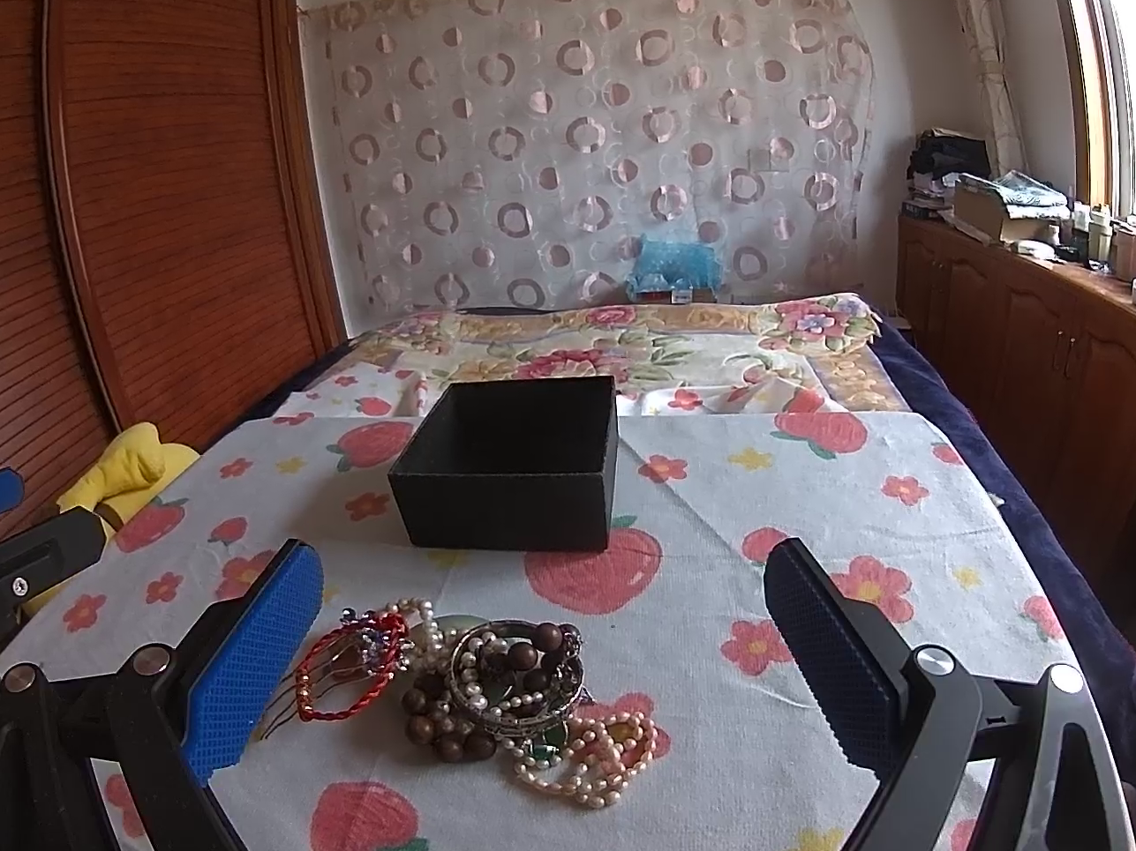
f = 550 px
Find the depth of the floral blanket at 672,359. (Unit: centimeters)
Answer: 123.6
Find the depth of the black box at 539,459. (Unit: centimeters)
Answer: 39.2
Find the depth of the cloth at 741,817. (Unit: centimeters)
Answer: 15.2
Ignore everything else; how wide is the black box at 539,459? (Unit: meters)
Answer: 0.134
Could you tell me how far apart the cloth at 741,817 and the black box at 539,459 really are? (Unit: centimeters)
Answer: 27.8
